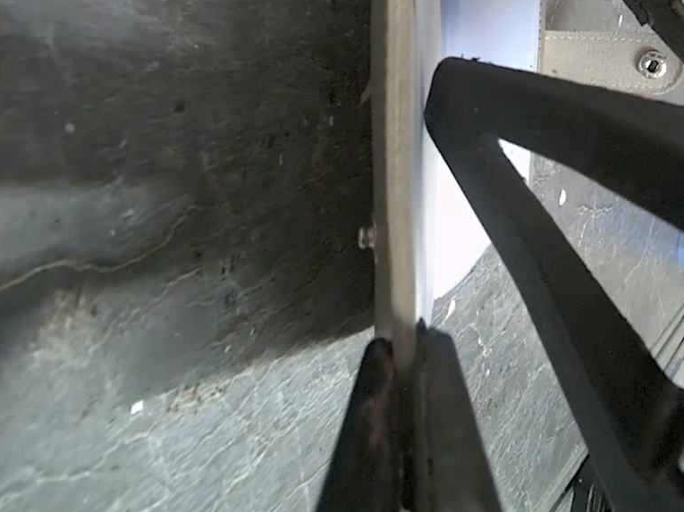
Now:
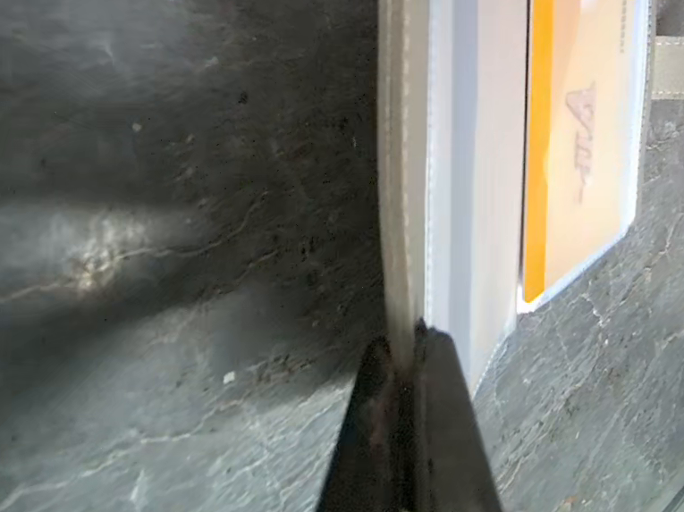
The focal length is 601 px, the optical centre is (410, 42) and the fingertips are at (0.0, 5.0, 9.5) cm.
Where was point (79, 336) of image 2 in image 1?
out of view
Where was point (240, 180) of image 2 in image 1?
[170, 191]
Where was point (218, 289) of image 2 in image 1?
[135, 309]
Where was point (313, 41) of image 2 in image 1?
[251, 54]
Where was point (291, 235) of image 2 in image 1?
[213, 252]
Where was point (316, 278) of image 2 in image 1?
[234, 299]
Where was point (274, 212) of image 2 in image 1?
[199, 227]
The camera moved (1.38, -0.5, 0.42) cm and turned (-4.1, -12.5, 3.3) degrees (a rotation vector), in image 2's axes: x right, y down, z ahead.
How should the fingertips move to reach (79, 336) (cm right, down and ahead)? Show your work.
Same point in image 1: out of view, so can't triangulate
Depth ≈ 9.3 cm
Right of the camera ≈ -5.1 cm
Down from the camera ≈ 4.3 cm
Offset = (right, down, depth) − fingertips = (-5.1, 4.3, 9.3) − (0.0, 5.0, 9.5) = (-5.1, -0.7, -0.2) cm
Would the fingertips close on that exact spot? no
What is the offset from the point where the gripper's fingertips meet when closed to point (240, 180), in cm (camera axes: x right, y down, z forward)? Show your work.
Same point in image 1: (170, 191)
Lens distortion: small
With the camera's turn undone = (170, 191) rotated by (4.1, 12.5, -3.3) degrees = (321, 148)
Shift in x = 321 − 240 = 81 px
Pixels from centre = 321 − 410 = -89 px
Depth = (focal length × move right − pixels from centre × move ahead) / shift = (601 × 1.38 − (-89) × 0.42) / 81 = (829.38 − (-37.38)) / 81 = 866.76 / 81 = 10.7 cm
Right of the camera ≈ -3.0 cm
Down from the camera ≈ 2.3 cm
Offset = (right, down, depth) − fingertips = (-3.0, 2.3, 10.7) − (0.0, 5.0, 9.5) = (-3.0, -2.7, 1.2) cm
Would the fingertips close on that exact spot? no
